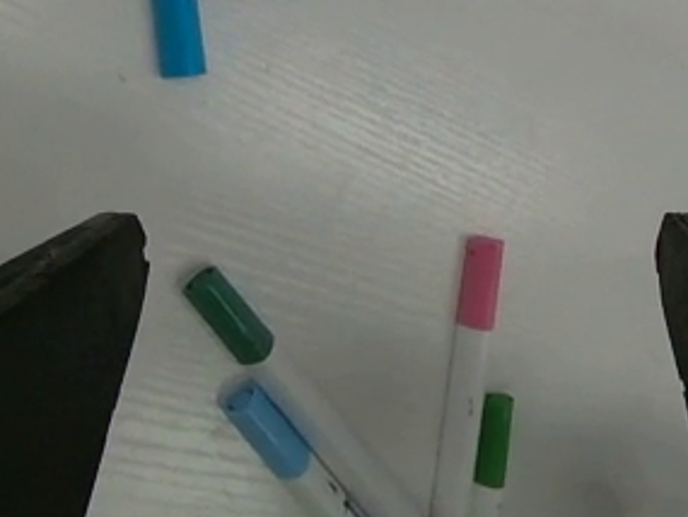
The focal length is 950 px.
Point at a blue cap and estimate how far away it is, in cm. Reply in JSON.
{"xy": [254, 414], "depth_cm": 28.1}
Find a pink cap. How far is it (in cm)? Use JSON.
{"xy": [486, 252], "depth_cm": 31.9}
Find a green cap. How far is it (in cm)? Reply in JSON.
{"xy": [223, 308], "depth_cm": 27.5}
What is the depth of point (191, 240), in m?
0.274
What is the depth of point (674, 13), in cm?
35.5
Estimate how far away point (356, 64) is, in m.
0.295
